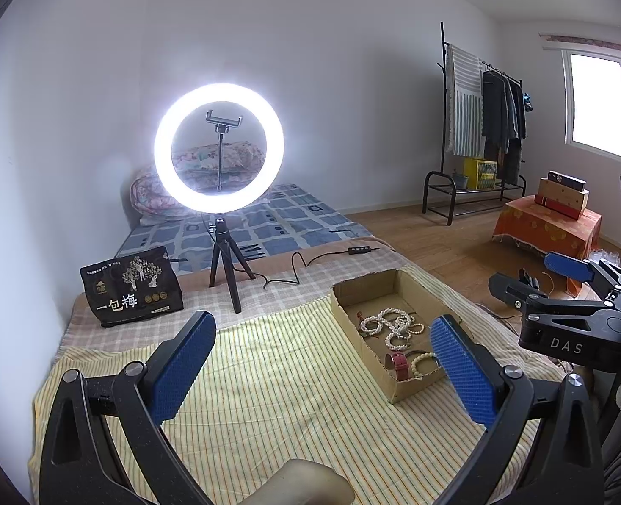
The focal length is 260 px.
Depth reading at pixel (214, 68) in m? The distance from the camera to pixel (214, 68) is 1.29 m.
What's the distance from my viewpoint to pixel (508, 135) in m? The scene depth at pixel (508, 135) is 1.59 m.
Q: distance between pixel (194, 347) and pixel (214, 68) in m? Between pixel (194, 347) and pixel (214, 68), the distance is 1.79 m.
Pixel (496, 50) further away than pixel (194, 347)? yep
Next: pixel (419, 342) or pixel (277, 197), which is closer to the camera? For pixel (419, 342) versus pixel (277, 197), closer to the camera is pixel (419, 342).
